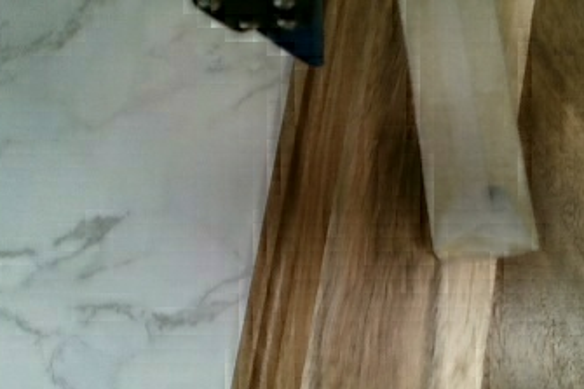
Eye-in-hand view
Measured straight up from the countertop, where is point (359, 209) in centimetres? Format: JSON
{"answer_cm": 1.6}
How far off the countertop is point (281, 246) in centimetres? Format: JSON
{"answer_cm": 1.6}
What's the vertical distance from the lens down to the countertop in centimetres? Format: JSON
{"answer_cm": 21.8}
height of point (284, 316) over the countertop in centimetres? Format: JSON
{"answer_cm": 1.5}
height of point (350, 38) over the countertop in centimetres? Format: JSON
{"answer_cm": 1.6}
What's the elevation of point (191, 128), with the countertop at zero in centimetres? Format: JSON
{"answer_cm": 0.0}
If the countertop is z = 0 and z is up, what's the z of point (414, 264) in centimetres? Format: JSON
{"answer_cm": 1.5}
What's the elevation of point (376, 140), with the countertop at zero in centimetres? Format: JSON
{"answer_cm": 1.6}
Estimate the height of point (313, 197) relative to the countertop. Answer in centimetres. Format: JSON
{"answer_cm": 1.6}
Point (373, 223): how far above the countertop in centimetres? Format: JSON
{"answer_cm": 1.6}
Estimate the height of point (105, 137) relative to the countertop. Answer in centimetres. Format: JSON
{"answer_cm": 0.0}
